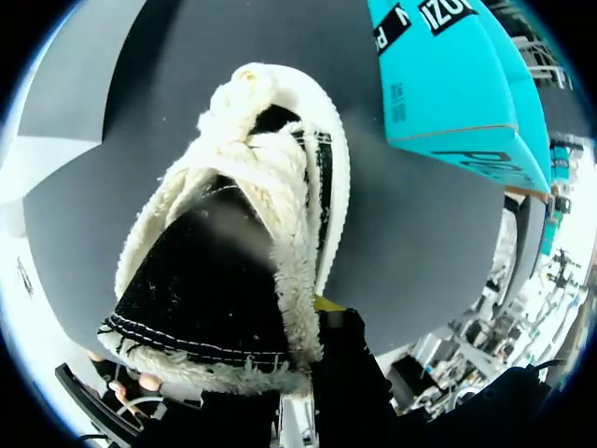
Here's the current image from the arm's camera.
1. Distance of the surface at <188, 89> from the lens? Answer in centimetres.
14.8 centimetres
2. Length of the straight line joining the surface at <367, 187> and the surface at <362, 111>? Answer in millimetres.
87 millimetres
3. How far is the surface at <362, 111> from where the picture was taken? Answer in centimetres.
18.9 centimetres
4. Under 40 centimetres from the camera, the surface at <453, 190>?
Yep
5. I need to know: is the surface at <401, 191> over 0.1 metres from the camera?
Yep
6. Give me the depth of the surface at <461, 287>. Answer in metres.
0.310 metres
